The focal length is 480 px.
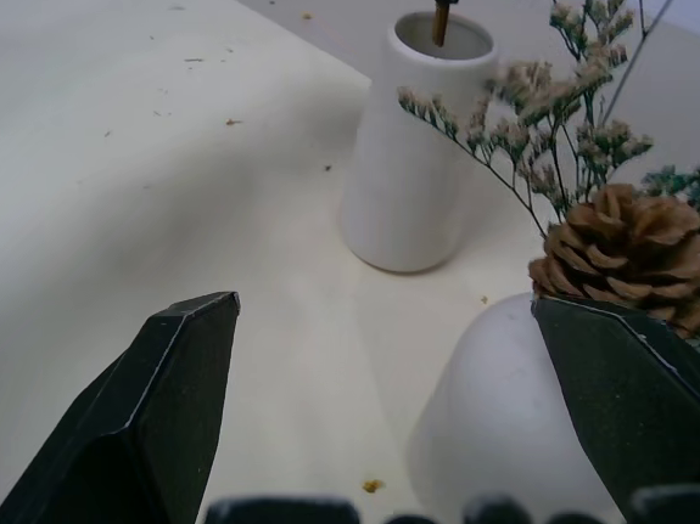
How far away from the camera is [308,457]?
23.5cm

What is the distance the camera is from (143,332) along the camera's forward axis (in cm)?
7.2

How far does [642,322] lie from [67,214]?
339 mm

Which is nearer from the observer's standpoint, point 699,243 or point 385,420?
point 699,243

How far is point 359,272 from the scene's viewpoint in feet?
1.029

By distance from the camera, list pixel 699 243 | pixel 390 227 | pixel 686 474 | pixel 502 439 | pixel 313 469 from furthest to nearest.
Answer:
pixel 390 227 → pixel 313 469 → pixel 502 439 → pixel 699 243 → pixel 686 474

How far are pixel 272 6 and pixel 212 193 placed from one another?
30.2 centimetres

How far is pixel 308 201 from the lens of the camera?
1.149 ft

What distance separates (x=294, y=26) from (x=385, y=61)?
33.4 cm

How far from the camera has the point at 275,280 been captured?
303 millimetres

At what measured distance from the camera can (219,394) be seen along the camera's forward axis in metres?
0.089

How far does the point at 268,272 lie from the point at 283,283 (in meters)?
0.013

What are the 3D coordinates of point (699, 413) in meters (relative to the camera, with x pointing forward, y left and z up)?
(0.061, -0.045, -0.019)

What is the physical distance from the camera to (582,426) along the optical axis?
0.284 feet

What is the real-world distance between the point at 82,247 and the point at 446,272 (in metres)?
0.234

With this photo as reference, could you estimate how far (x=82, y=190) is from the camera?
1.092 feet

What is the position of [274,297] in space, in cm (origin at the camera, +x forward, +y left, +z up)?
(29.4, 4.6, -2.1)

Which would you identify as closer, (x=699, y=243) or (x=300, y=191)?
(x=699, y=243)

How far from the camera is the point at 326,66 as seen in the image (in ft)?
1.546

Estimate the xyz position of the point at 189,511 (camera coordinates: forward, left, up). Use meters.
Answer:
(0.070, 0.024, -0.037)

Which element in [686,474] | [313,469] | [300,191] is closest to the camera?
[686,474]

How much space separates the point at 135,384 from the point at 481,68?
0.211m

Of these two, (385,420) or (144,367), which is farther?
(385,420)
